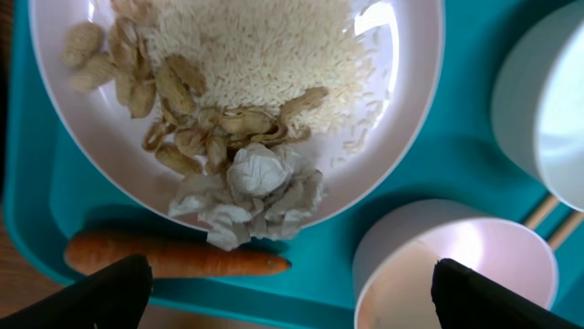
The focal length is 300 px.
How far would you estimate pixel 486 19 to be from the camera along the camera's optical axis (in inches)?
6.42

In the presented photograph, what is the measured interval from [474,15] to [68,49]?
8.12 inches

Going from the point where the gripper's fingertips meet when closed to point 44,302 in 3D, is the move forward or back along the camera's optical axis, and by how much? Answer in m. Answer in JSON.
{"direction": "back", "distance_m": 0.033}

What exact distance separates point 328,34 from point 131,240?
6.23 inches

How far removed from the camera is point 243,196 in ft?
0.464

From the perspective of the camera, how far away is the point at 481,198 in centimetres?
20.2

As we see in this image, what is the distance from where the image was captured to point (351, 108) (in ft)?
0.537

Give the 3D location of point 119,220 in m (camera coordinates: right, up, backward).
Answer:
(-0.106, -0.034, -0.181)

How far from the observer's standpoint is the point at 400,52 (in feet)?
0.507

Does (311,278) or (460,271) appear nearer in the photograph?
(460,271)

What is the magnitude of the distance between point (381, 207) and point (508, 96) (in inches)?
3.72

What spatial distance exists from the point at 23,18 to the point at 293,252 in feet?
0.611

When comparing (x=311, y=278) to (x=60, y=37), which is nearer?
(x=60, y=37)

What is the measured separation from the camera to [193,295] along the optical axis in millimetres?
193

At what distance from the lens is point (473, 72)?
0.565 feet

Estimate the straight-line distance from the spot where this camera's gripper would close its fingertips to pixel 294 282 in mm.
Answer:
127

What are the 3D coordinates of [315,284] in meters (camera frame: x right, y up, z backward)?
(0.016, -0.086, -0.214)

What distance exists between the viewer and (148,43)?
5.45 inches

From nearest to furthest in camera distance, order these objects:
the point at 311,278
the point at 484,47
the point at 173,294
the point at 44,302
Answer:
the point at 44,302
the point at 484,47
the point at 173,294
the point at 311,278

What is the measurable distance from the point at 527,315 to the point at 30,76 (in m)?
0.202

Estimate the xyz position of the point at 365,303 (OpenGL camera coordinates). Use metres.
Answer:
(0.044, -0.083, -0.177)

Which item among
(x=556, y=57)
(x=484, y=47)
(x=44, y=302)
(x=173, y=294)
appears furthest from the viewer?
(x=173, y=294)

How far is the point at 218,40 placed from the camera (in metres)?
0.138

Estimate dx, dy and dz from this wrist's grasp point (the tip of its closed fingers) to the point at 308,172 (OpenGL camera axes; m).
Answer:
(0.009, 0.030, -0.062)

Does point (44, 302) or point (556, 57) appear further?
point (556, 57)

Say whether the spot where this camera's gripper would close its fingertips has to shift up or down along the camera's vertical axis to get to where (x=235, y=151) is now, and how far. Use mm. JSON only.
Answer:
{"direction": "up", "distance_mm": 41}

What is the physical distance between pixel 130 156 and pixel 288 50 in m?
0.101
